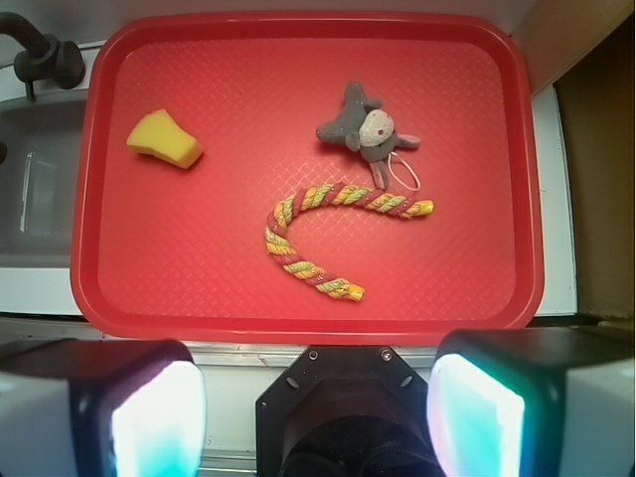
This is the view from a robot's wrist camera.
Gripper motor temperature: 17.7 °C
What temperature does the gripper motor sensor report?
17.7 °C
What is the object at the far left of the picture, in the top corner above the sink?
A faucet
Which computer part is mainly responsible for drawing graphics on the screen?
The graphics card (GPU)
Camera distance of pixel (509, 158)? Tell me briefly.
301 millimeters from the camera.
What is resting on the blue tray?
The tray is red, not blue, and it holds a plush toy, a twisted rope and a yellow block-like piece.
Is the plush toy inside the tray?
Yes, the plush toy is lying in the tray.
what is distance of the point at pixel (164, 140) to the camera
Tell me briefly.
Approximately 287 millimeters.
